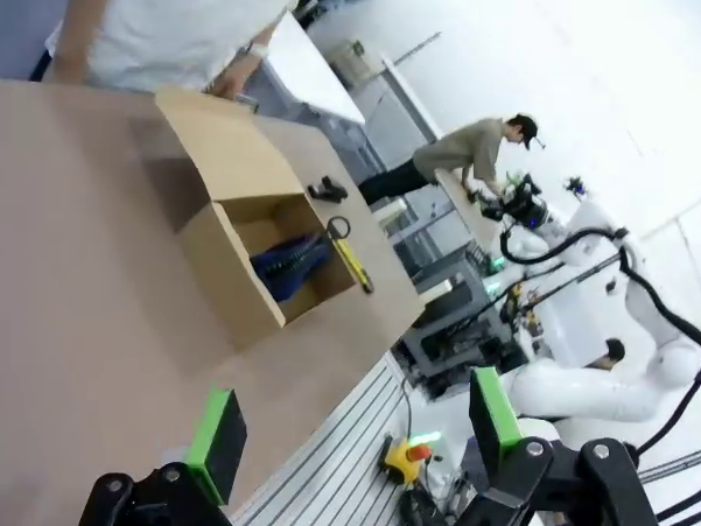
Input: How far from the surface at (631, 230) is the surface at (338, 191)?
Output: 146 inches
Input: Let me check the distance from the surface at (358, 346) to the surface at (173, 247).
Output: 16 inches
Input: Give the depth of the surface at (173, 247) relative to the camera.
Output: 21 inches
Input: Of the surface at (338, 191) and the surface at (358, 346), which has the smaller depth?
Output: the surface at (358, 346)
Input: Not the pixel distance, the real one: how far is the surface at (602, 4) from the surface at (581, 324)?
Output: 127 inches
Input: which one is more distant the surface at (631, 230) or the surface at (367, 309)
Output: the surface at (631, 230)
